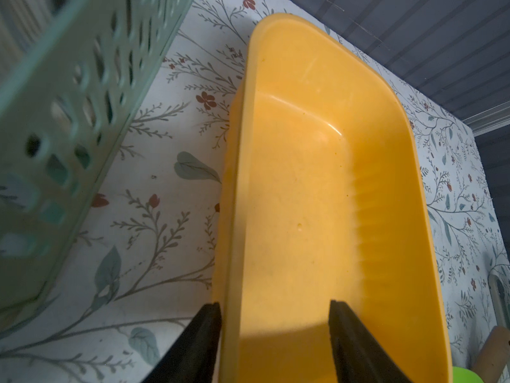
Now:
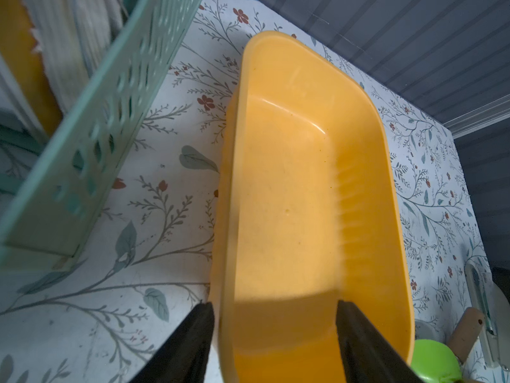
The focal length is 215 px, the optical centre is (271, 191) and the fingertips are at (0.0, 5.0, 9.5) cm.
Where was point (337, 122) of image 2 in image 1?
[356, 121]
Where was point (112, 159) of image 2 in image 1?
[87, 173]
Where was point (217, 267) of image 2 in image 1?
[219, 293]
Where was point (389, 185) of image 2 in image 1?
[420, 196]
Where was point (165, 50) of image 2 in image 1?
[156, 38]
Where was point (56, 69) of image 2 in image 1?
out of view
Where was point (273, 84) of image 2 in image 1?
[283, 78]
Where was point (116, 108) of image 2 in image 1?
[82, 111]
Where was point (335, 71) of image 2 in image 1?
[357, 62]
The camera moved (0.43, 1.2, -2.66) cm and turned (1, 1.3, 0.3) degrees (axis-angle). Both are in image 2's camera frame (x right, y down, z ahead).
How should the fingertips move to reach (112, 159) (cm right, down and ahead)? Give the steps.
Match in image 1: (87, 173)
Lens distortion: small
Corrected for the turn = (87, 173) rotated by (-1, -1.3, -0.3) degrees = (79, 177)
Parallax in x = 79 - 112 = -33 px
Pixels from centre = 79 - 271 = -192 px
Depth = (focal length × move right - pixels from centre × move ahead) / parallax = (215 × 0.43 - (-192) × (-2.66)) / (-33) = (92.45 - 510.72) / (-33) = -418.27 / (-33) = 12.7 cm
Right of the camera = (x - centre x) × depth / focal length = (112 - 271) × 12.7 / 215 = -9.4 cm
Down from the camera = (y - centre y) × depth / focal length = (159 - 191) × 12.7 / 215 = -1.9 cm
From the fingertips = (right, down, depth) - fingertips = (-9.4, -1.9, 12.7) - (0.0, 5.0, 9.5) = (-9.4, -6.9, 3.2) cm
Would the fingertips close on that exact spot? no
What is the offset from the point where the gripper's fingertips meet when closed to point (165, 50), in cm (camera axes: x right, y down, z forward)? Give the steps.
Match in image 1: (156, 38)
Lens distortion: small
Corrected for the turn = (156, 38) rotated by (-1, -1.3, -0.3) degrees = (150, 42)
Parallax in x = 150 - 165 = -15 px
Pixels from centre = 150 - 271 = -121 px
Depth = (focal length × move right - pixels from centre × move ahead) / parallax = (215 × 0.43 - (-121) × (-2.66)) / (-15) = (92.45 - 321.86) / (-15) = -229.41 / (-15) = 15.3 cm
Right of the camera ≈ -7.6 cm
Down from the camera ≈ -9.4 cm
From the fingertips = (right, down, depth) - fingertips = (-7.6, -9.4, 15.3) - (0.0, 5.0, 9.5) = (-7.6, -14.4, 5.8) cm
Would the fingertips close on that exact spot? no
